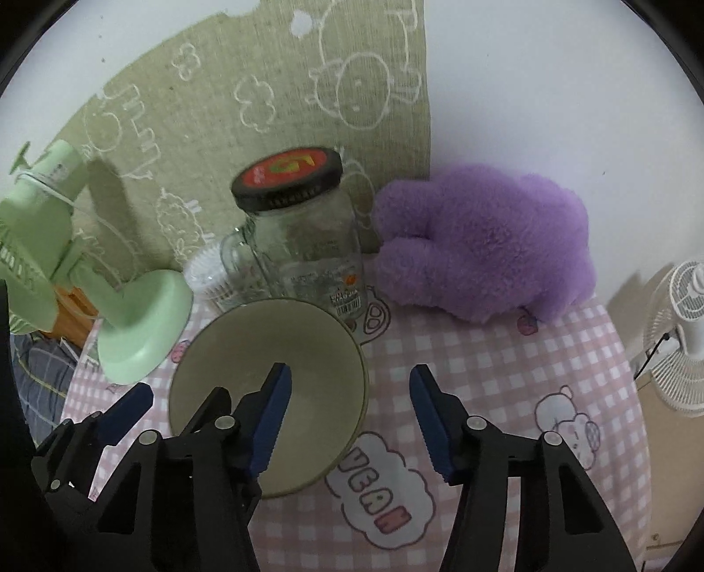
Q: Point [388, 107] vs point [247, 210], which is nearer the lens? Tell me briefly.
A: Point [247, 210], it seems.
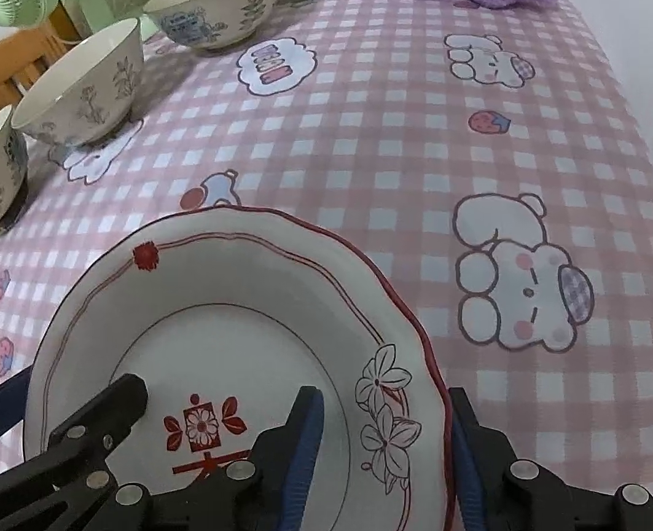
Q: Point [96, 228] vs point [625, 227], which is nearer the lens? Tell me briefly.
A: Point [625, 227], it seems.
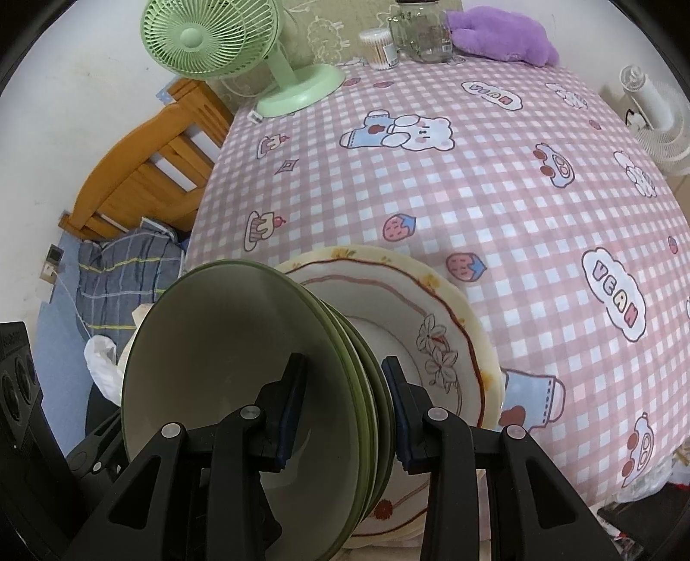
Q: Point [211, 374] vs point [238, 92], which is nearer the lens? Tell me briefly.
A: Point [211, 374], it seems.
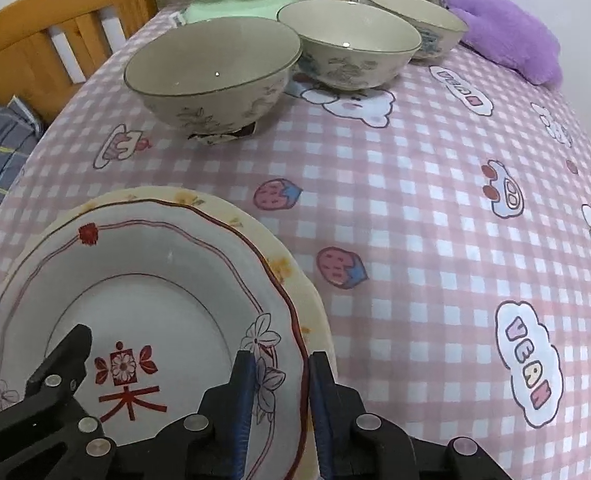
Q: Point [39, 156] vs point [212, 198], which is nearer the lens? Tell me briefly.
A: Point [212, 198], it seems.
